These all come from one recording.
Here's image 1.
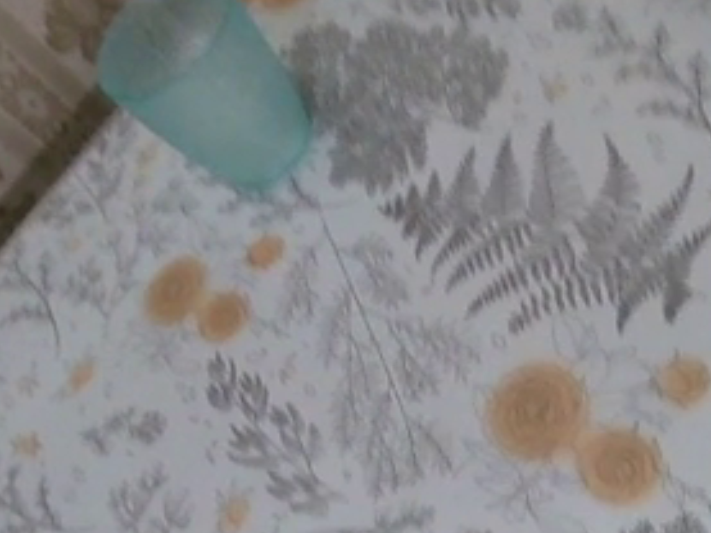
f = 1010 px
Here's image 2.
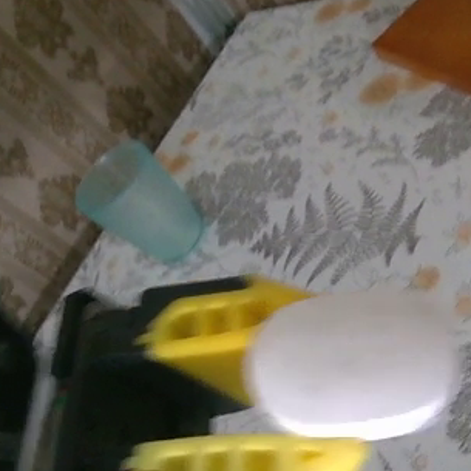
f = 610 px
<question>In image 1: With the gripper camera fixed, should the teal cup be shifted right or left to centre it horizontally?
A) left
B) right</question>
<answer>B) right</answer>
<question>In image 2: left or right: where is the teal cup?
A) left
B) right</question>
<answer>A) left</answer>
